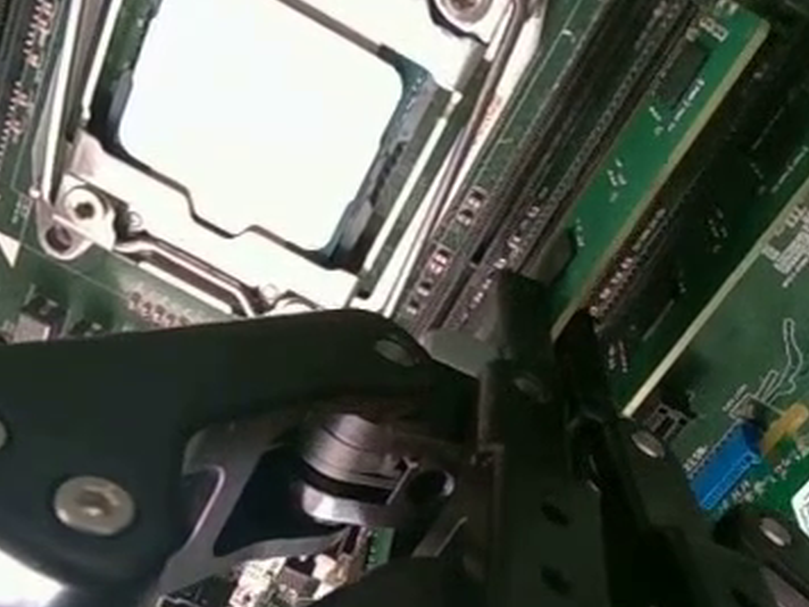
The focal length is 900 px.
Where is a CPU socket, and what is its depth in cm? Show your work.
Location: (294, 64)
Edge pixels: (71, 26), (486, 136)
Span in pixels = sqrt((486 - 71)^2 + (136 - 26)^2) = 429 px
Physical span ≈ 7.7 cm
Depth = focal length * physical span / span in pixels = 900 * 7.7 / 429 = 16.2 cm
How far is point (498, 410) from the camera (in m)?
0.117
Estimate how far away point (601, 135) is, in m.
0.160
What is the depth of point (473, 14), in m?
0.148
